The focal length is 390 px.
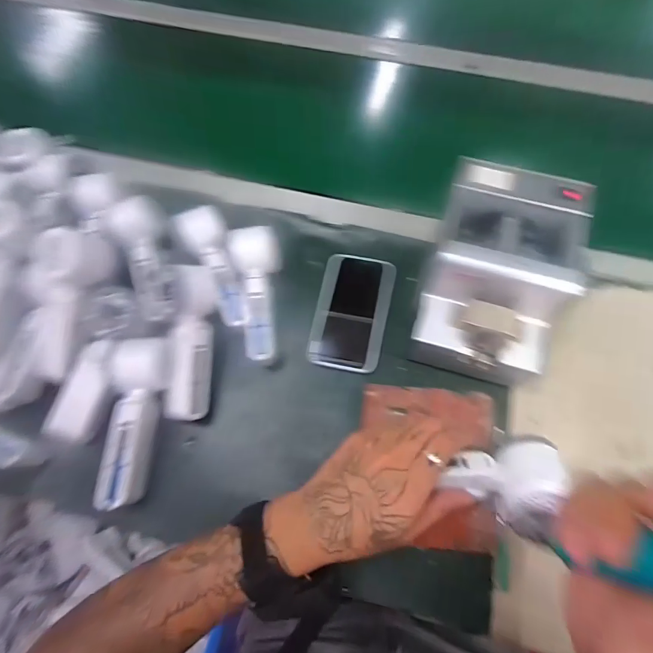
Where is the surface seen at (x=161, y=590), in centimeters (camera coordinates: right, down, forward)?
(-12.7, 20.5, 32.2)

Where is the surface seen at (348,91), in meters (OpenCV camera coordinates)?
(0.078, -0.792, 1.272)

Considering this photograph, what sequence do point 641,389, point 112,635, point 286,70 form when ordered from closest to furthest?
point 112,635
point 641,389
point 286,70

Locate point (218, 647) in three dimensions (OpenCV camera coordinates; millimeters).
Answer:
(-165, 497, 639)

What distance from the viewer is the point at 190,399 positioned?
1.397ft

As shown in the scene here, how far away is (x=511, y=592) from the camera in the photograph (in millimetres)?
364

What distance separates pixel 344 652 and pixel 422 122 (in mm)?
1452

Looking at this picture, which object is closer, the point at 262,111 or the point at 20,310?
the point at 20,310

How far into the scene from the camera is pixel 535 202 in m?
0.35

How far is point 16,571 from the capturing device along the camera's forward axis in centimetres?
69.8

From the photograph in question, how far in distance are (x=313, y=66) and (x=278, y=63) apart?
0.12 metres

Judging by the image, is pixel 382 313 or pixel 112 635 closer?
pixel 112 635

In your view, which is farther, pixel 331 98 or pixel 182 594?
pixel 331 98

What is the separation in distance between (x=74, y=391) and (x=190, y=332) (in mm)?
142

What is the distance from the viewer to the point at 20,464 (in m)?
0.41

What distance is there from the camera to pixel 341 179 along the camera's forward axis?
1.42 meters

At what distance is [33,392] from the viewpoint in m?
0.46

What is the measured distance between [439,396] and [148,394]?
1.015 feet

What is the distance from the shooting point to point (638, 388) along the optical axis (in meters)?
0.41

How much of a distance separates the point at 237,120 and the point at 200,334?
0.95 m

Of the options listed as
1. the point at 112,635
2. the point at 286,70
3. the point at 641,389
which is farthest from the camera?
the point at 286,70

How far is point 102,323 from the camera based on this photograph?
442mm

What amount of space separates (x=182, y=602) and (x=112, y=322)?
28.0cm
